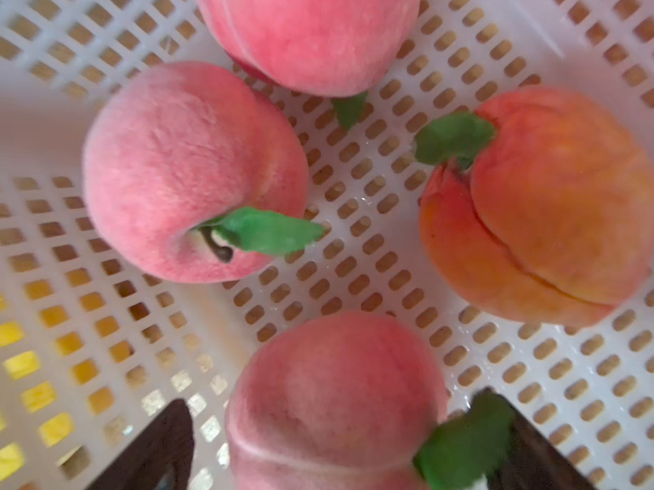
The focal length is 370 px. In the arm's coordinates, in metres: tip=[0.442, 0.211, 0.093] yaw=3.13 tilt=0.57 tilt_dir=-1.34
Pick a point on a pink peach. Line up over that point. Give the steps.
Pink peach: pixel (322, 370)
Where the gripper would land: (339, 418)
Offset right in the picture: about -0.004 m
Offset up in the picture: about 0.011 m
Picture right, in the arm's axes = (cos(yaw), sin(yaw)) = (cos(3.13), sin(3.13)) = (-1.000, 0.012)
Picture up, in the arm's axes = (-sin(yaw), cos(yaw)) = (-0.012, -1.000)
Move = offset right * picture right + offset up * picture up = -0.004 * (-1.000, 0.012) + 0.011 * (-0.012, -1.000) = (0.004, -0.011) m
Target = tip + move = (0.442, 0.211) + (0.004, -0.011) = (0.446, 0.200) m
Length of the move = sqrt(0.004^2 + (-0.011)^2) = 0.012 m
Lined up already (within 0.02 m)? 0.012 < 0.02, so yes
